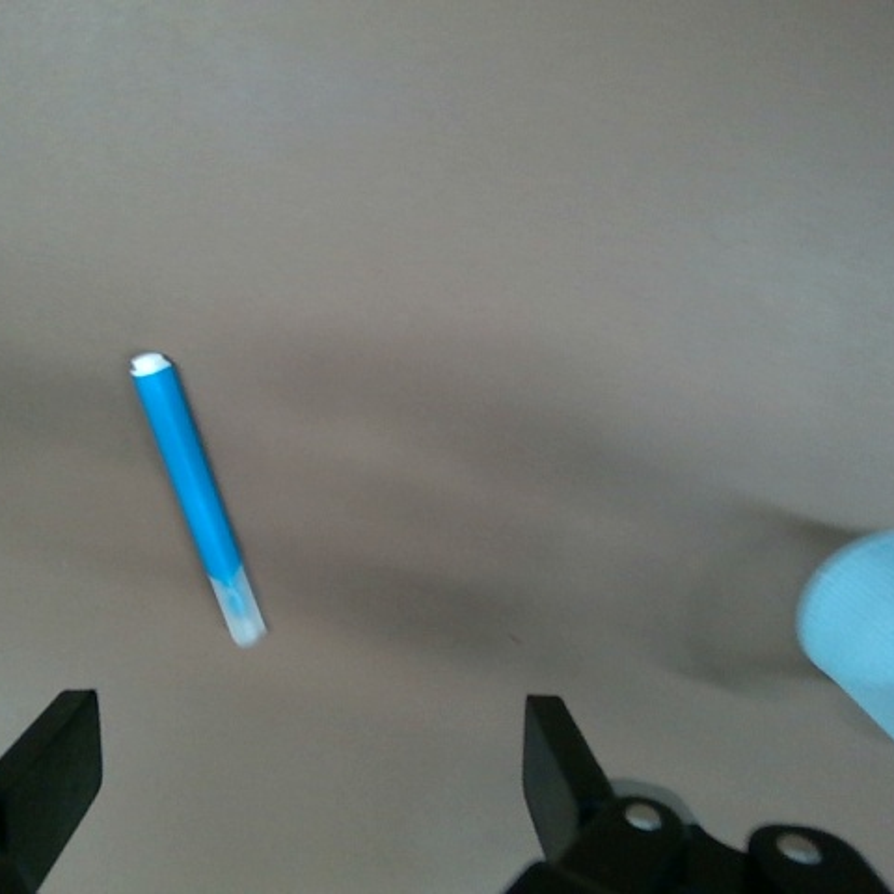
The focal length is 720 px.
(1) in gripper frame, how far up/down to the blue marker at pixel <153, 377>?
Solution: Up 2.9 in
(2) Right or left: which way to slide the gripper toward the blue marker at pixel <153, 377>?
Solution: Left
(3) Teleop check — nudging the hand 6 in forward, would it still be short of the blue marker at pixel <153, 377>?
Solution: No
